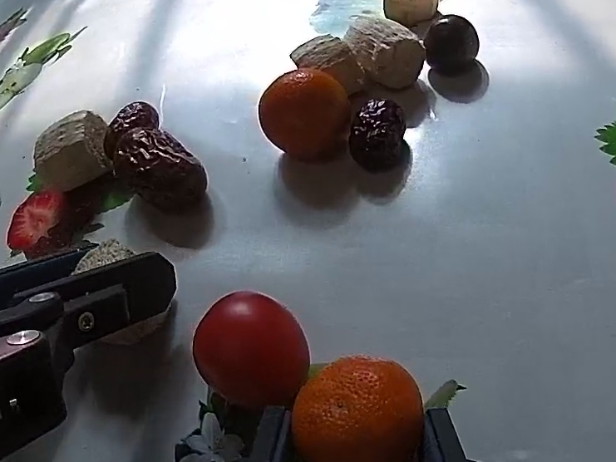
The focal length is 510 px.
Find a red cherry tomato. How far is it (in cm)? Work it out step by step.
Location: (249, 350)
Edges: (221, 395), (284, 308)
Size in the image = √((284 - 221)² + (395 - 308)²) = 107 px
True size ≈ 2.8 cm
Distance from the camera = focal length · true size / size in the image = 510 · 2.8 / 107 = 13.3 cm
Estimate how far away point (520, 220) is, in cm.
15.8
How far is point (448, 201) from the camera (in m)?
0.17
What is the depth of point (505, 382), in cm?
13.2
